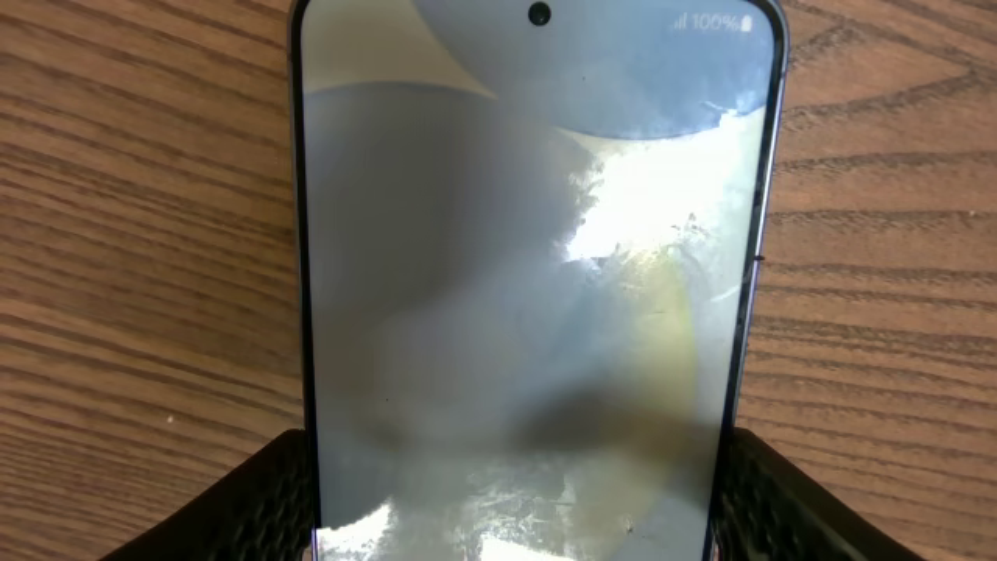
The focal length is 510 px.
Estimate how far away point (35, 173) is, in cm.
12.4
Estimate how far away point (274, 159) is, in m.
0.12
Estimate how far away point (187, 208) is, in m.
0.13
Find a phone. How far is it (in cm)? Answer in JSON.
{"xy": [530, 234], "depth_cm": 8.0}
